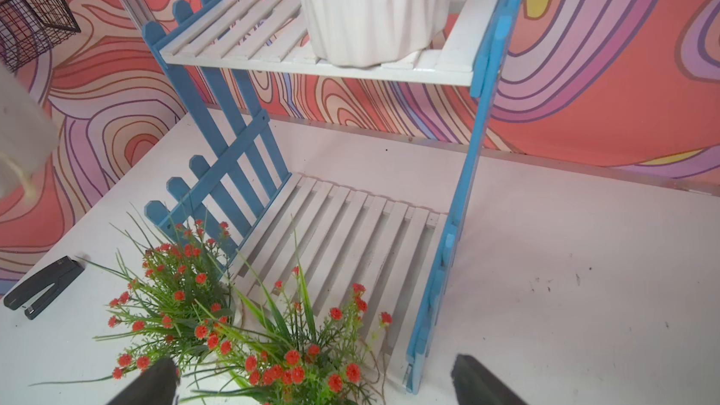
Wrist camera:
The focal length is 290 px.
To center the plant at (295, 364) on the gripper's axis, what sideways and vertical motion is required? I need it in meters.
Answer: 0.018 m left; 0.085 m down
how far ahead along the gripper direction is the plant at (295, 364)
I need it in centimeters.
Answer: 6.6 cm
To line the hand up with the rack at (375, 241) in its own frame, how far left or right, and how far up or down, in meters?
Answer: 0.077 m right; 0.141 m down
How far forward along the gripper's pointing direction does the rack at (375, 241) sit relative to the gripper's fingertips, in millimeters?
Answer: 296 mm
